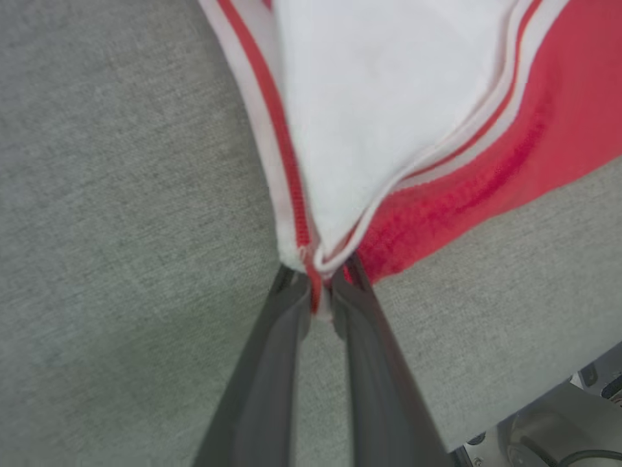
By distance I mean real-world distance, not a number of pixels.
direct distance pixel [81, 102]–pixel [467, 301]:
14.6 centimetres
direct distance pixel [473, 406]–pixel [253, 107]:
14.8 centimetres
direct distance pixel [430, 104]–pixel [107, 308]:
12.2 centimetres
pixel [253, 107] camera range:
9.2 centimetres
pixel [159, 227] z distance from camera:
9.4 centimetres
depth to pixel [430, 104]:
10.4 centimetres
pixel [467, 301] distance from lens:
12.5 centimetres
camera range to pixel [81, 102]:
8.5 centimetres
